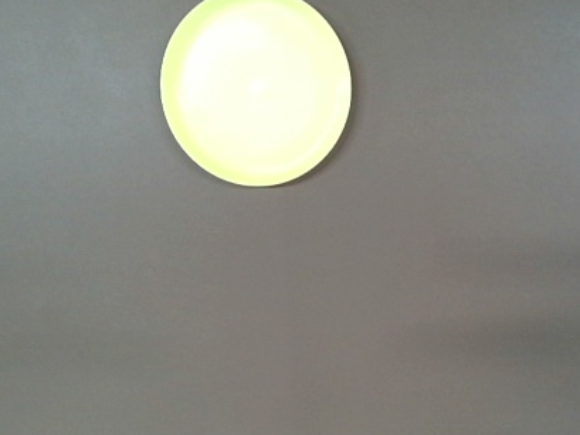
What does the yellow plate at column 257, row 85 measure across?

18.3 centimetres.

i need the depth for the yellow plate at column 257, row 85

53.7 centimetres.

